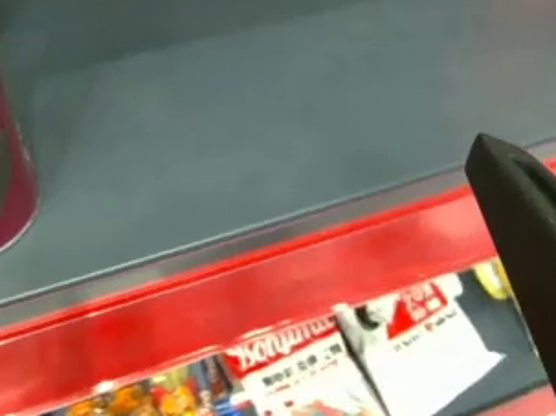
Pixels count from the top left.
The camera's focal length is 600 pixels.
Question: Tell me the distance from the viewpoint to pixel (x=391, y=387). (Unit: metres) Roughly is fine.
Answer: That's 0.64 m.

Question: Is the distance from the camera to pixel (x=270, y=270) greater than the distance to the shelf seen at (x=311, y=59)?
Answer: no

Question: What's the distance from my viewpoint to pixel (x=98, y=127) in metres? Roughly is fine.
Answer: Approximately 0.29 m.

